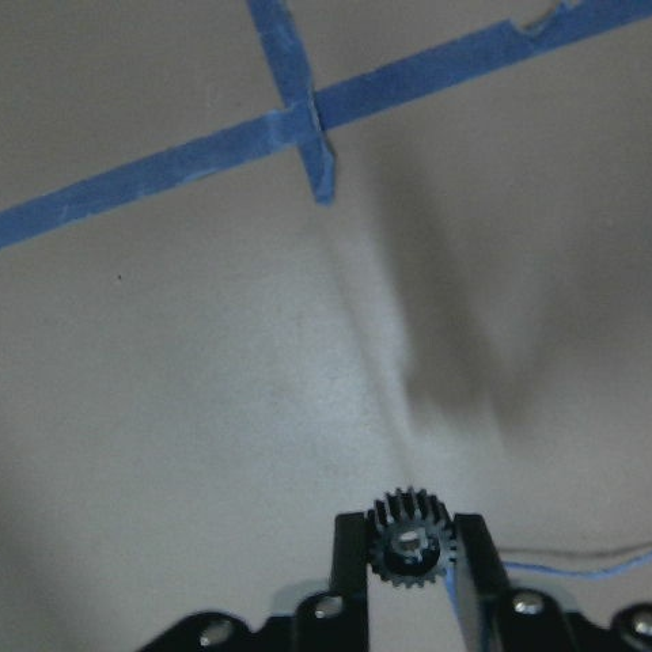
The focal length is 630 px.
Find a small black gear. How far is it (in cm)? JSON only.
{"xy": [412, 542], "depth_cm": 14.1}
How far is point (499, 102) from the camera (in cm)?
15.5
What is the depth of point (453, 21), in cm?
15.1
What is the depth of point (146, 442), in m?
0.207
